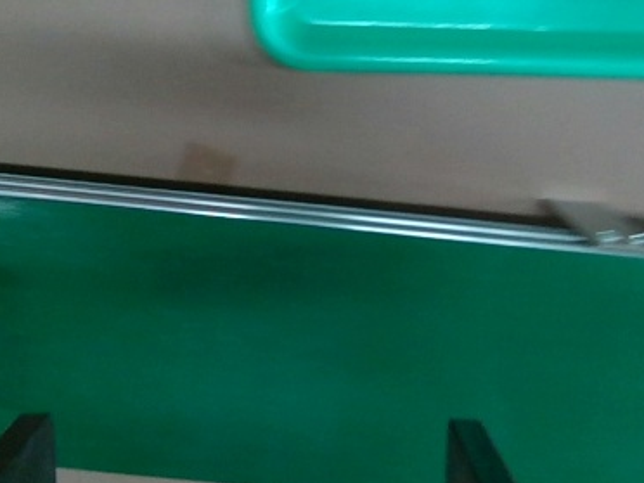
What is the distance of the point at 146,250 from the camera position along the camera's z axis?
312 millimetres

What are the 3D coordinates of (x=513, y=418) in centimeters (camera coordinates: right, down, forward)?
(9.6, 8.8, 34.6)

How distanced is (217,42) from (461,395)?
0.715ft

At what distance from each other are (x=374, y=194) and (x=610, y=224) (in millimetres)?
122

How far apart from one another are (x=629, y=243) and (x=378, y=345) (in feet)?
0.420

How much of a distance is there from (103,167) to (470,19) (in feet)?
0.694

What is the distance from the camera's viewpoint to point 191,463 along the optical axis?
13.89 inches

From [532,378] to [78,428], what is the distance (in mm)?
230

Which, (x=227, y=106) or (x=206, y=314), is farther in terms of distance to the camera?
(x=227, y=106)

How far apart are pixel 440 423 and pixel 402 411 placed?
2.1 cm

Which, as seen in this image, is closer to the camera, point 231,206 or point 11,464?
point 11,464

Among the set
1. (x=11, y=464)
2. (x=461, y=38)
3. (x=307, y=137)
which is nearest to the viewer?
(x=11, y=464)

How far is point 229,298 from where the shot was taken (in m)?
0.321

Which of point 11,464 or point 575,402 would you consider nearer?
point 11,464

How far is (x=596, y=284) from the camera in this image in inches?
12.63

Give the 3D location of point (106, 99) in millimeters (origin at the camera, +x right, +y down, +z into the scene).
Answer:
(-116, -76, 351)

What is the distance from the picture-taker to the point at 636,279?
32.0cm

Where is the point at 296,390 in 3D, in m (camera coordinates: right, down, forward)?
(-0.013, 0.074, 0.339)

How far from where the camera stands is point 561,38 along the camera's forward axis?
13.22 inches

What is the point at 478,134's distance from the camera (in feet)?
1.183

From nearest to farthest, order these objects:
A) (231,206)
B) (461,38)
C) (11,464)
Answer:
(11,464) < (231,206) < (461,38)

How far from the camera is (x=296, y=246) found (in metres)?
0.312

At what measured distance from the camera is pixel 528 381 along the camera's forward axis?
1.113 ft
